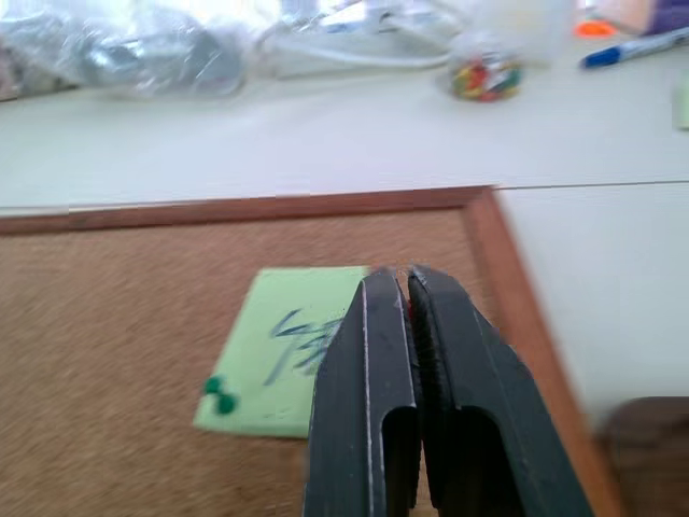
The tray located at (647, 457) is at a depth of 11.9 cm.
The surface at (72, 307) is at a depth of 18.9 cm.
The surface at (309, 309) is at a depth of 17.4 cm.
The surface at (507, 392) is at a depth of 6.1 cm.
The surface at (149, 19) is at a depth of 40.7 cm.
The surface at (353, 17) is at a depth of 38.2 cm.
